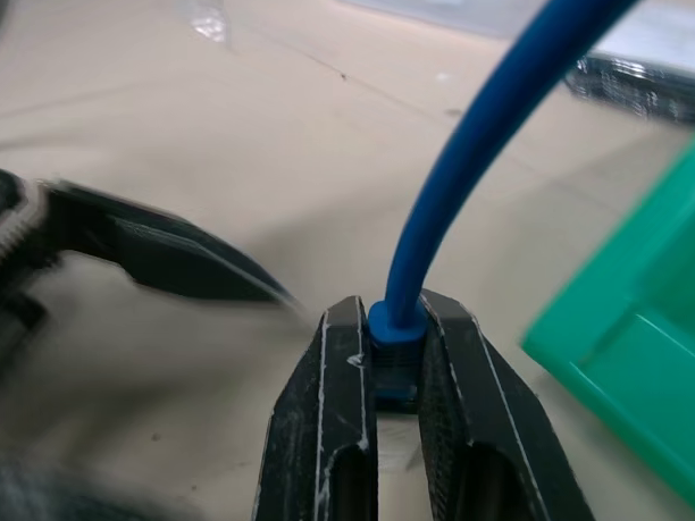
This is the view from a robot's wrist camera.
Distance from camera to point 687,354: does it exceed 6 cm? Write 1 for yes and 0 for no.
1
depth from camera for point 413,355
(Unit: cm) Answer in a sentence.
The camera is 8 cm from point 413,355.
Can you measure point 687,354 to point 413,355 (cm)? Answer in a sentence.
They're about 6 cm apart.
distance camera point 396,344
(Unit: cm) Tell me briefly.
About 8 cm.
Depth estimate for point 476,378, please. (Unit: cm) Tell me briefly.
7 cm or so.
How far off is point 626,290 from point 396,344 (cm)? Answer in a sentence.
My estimate is 6 cm.
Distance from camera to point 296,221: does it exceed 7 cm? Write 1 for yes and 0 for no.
1
